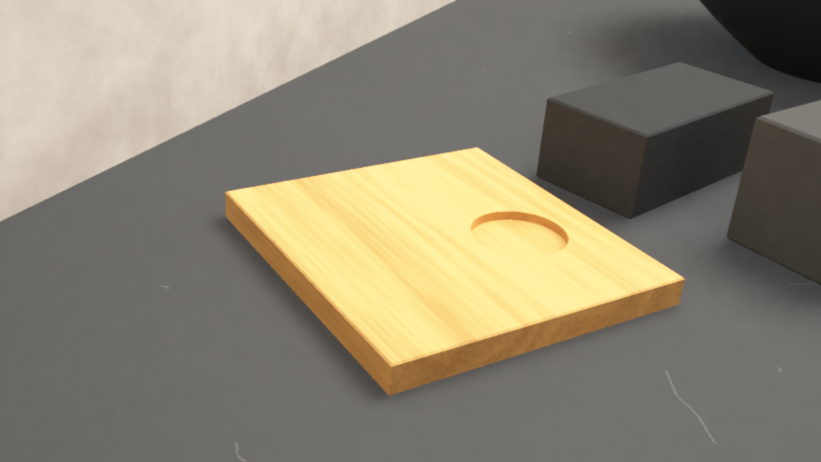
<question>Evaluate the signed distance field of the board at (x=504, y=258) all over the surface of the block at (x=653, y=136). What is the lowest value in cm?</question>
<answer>Approximately 1.7 centimeters</answer>
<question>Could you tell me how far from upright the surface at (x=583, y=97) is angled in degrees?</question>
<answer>Approximately 90 degrees</answer>
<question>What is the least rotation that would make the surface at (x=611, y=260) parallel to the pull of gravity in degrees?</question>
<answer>Approximately 90 degrees</answer>
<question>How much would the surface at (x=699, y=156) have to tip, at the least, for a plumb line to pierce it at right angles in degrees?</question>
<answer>Approximately 90 degrees</answer>
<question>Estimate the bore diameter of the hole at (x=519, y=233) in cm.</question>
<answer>Approximately 3.0 centimeters</answer>
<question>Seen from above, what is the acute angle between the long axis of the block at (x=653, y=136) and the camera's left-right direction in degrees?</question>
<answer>Approximately 42 degrees</answer>
